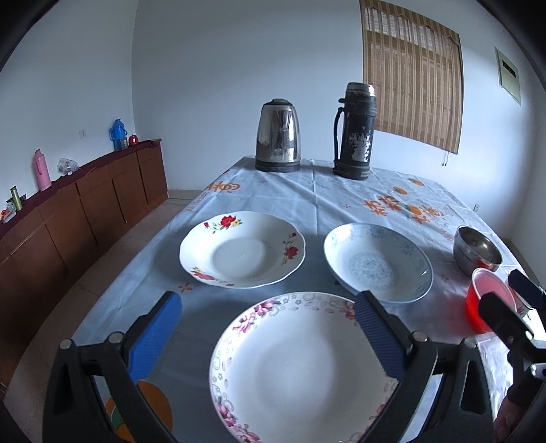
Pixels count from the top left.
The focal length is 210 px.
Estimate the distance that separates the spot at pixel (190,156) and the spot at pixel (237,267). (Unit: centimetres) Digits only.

219

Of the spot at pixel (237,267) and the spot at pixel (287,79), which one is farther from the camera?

spot at pixel (287,79)

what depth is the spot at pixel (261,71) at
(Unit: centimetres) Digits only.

156

